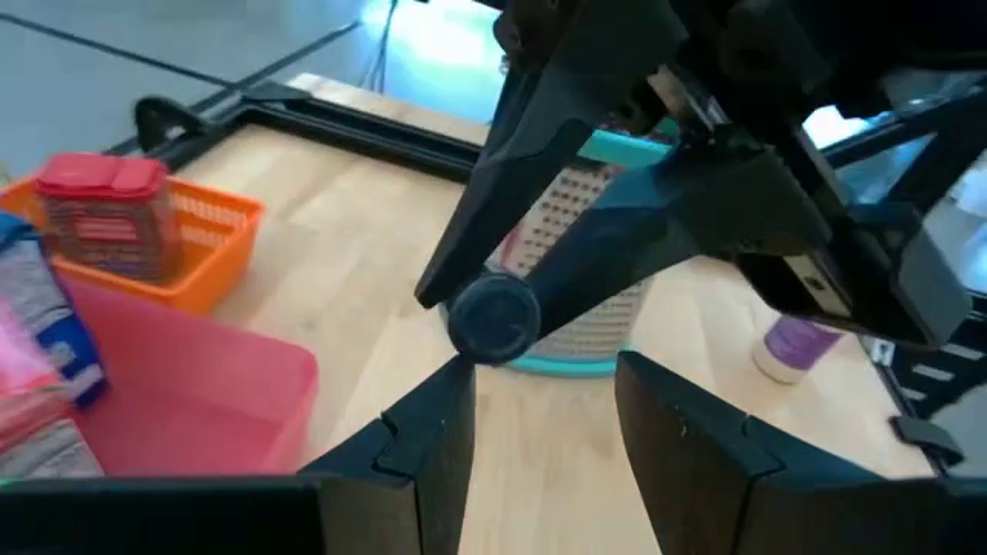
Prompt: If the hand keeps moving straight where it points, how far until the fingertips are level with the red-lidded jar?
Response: ~220 millimeters

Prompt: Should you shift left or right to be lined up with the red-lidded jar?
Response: Left

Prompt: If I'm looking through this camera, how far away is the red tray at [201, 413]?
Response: ~305 millimeters

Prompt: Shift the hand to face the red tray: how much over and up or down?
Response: 193 millimeters to the left / 125 millimeters down

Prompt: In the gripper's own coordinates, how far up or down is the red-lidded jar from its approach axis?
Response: 2 millimeters up

